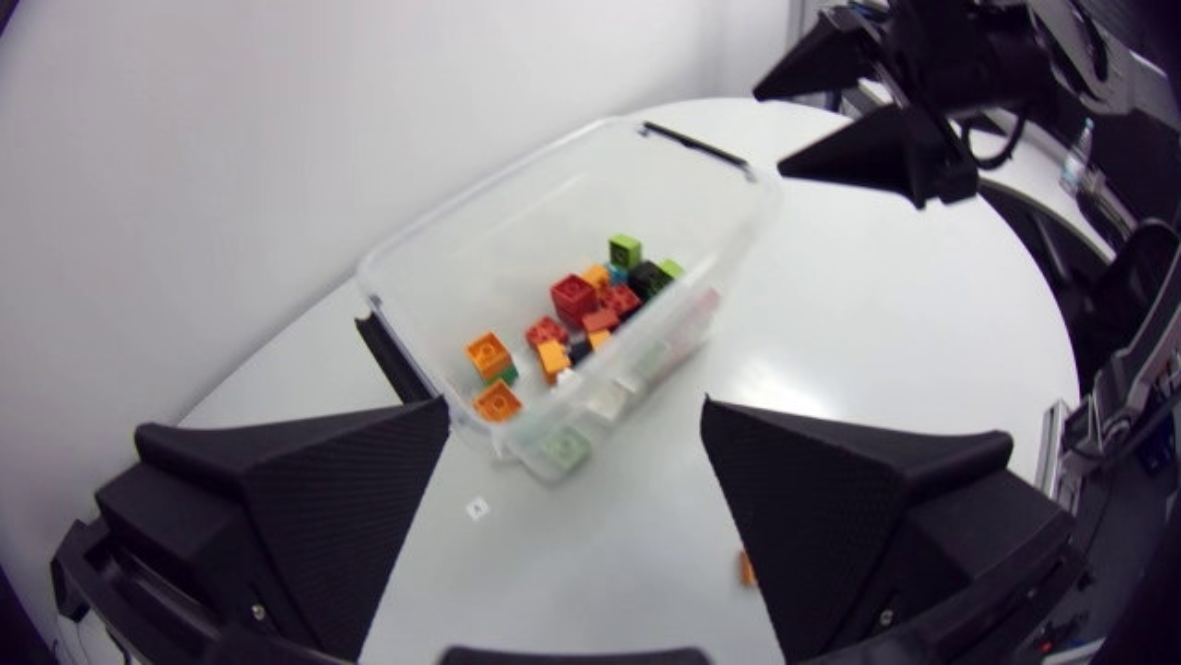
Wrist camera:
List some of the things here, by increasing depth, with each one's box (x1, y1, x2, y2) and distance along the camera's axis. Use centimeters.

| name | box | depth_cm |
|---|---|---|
| clear plastic container | [358, 118, 781, 480] | 35.2 |
| orange toy block | [472, 381, 522, 423] | 36.2 |
| orange toy block | [465, 332, 511, 381] | 37.2 |
| orange toy block | [537, 340, 572, 384] | 37.5 |
| red toy block | [581, 308, 620, 332] | 39.8 |
| red toy block | [550, 273, 598, 325] | 40.1 |
| red toy block | [526, 316, 568, 347] | 41.2 |
| red toy block | [602, 284, 640, 320] | 42.4 |
| green toy block | [609, 235, 642, 270] | 42.7 |
| orange toy block | [581, 264, 609, 296] | 43.5 |

